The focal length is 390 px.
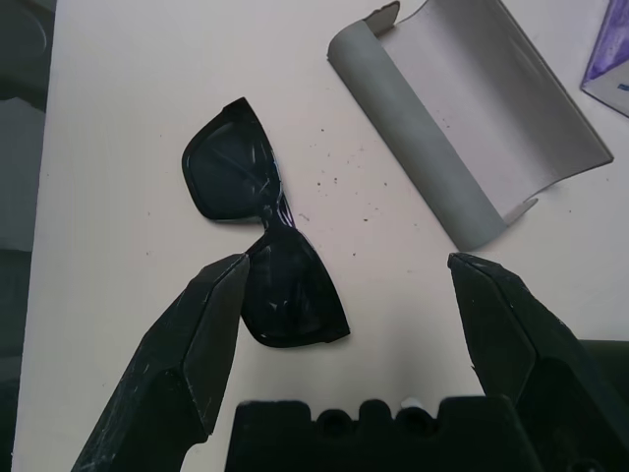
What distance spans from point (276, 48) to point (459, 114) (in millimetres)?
127

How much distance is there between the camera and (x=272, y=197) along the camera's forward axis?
0.208 meters

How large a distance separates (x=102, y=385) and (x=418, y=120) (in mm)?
220

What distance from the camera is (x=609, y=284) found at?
0.257m

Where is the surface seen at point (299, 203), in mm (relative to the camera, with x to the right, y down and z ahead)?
(-7, -18, 228)

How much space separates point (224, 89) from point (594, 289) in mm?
268

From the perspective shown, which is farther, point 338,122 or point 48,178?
point 338,122

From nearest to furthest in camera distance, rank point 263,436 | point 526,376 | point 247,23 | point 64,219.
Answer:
point 263,436
point 526,376
point 64,219
point 247,23

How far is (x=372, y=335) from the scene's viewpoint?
0.222 metres

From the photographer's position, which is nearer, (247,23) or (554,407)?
(554,407)

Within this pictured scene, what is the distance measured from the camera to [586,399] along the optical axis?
2.66 inches

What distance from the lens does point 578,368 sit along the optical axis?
0.238ft

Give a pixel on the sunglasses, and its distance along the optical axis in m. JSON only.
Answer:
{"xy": [290, 285], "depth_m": 0.205}

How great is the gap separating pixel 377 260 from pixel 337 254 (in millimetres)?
25

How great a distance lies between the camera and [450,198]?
0.228m

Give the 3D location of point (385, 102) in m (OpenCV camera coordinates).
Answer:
(0.044, -0.078, 0.232)

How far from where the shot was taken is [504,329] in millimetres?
90

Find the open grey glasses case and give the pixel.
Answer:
(471, 127)

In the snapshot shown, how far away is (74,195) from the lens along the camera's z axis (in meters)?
0.204
